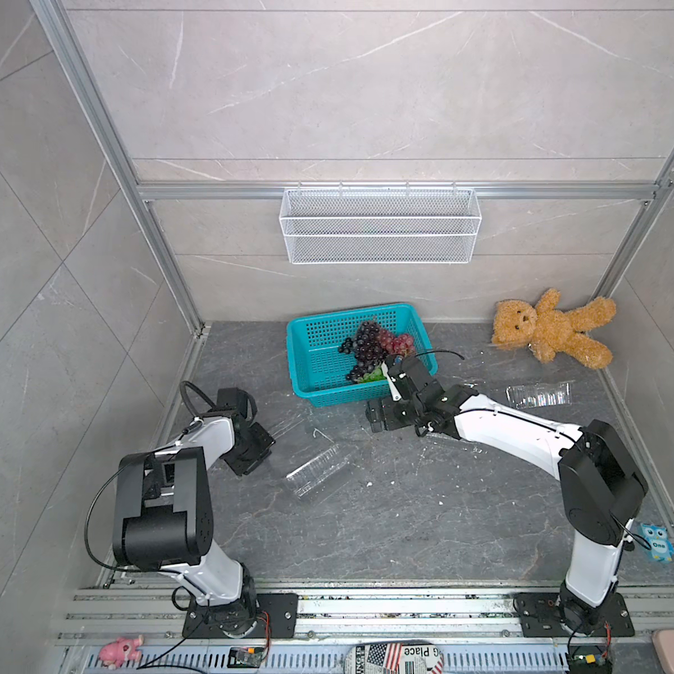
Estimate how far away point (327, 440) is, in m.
0.987
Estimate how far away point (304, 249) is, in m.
0.988
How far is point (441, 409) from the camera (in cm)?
65.2
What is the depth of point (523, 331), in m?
1.116
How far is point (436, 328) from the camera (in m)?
1.225
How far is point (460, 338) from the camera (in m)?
1.206
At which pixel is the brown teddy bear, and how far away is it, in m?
(518, 324), 1.113 m
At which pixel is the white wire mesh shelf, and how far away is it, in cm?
(446, 231), 90.1 cm
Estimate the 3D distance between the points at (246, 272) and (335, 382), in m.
0.392
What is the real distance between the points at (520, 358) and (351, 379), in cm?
47.9
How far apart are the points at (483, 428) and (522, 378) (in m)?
0.561
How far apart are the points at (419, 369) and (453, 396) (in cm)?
7.8
